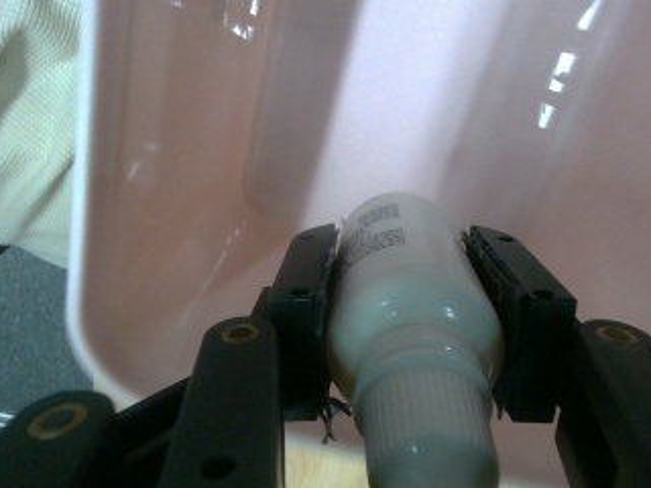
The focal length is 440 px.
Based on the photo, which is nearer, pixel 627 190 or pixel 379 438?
pixel 379 438

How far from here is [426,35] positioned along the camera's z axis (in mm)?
183

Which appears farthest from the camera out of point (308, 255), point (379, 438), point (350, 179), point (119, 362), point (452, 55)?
point (350, 179)

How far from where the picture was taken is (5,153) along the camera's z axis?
25.2cm

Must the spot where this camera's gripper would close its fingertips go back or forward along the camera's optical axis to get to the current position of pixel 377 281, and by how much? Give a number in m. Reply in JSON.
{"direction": "back", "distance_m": 0.035}

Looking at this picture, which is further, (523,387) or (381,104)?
(381,104)

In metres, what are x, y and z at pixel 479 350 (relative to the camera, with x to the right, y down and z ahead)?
(0.026, 0.018, 0.073)

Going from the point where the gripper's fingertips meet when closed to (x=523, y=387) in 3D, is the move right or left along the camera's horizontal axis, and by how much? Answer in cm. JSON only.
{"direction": "right", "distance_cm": 1.8}

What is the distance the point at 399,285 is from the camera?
74 millimetres

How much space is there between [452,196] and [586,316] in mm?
105

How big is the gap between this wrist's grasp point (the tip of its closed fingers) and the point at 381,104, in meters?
0.109

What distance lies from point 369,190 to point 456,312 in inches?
5.64

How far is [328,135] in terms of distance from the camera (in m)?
0.204

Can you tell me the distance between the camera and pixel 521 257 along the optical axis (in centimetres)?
8.6

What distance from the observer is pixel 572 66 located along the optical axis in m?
0.182

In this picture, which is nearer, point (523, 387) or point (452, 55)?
point (523, 387)

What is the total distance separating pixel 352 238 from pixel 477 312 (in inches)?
1.23

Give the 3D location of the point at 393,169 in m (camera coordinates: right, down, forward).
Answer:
(0.032, -0.035, 0.207)

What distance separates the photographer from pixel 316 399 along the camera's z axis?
0.080 m

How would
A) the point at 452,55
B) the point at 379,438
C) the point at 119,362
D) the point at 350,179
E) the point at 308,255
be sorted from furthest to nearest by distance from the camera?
the point at 350,179 > the point at 452,55 > the point at 119,362 > the point at 308,255 > the point at 379,438

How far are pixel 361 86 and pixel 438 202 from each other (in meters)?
0.065

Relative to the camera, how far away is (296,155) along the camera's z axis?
0.684 feet

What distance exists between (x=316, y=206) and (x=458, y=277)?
0.476 ft

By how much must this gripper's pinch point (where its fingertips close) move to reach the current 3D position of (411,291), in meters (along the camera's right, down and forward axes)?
(-0.002, 0.002, -0.038)

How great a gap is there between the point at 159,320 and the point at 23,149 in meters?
0.174

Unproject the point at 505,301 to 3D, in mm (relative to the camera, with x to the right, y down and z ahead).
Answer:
(33, 11, 79)

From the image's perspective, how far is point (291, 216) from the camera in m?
0.220
